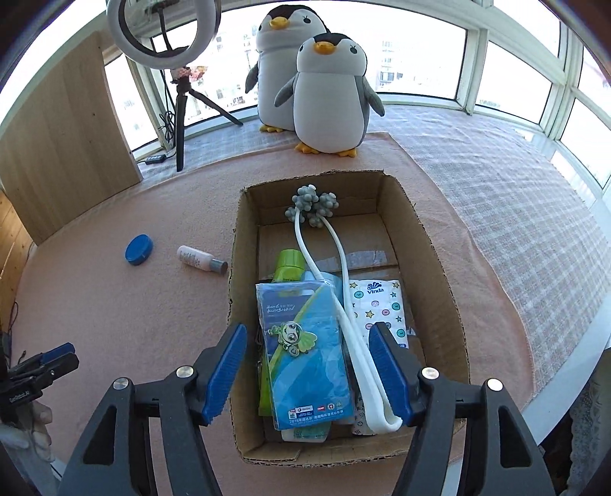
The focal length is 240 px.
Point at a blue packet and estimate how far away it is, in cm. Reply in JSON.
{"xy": [308, 377], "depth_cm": 14.9}
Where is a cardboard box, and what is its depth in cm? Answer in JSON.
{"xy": [378, 228], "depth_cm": 27.2}
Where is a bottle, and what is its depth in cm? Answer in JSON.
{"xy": [198, 259], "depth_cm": 25.7}
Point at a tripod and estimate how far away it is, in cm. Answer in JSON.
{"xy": [181, 83], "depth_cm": 30.8}
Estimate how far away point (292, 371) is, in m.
0.153
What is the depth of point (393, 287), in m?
0.206
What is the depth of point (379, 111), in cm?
29.3
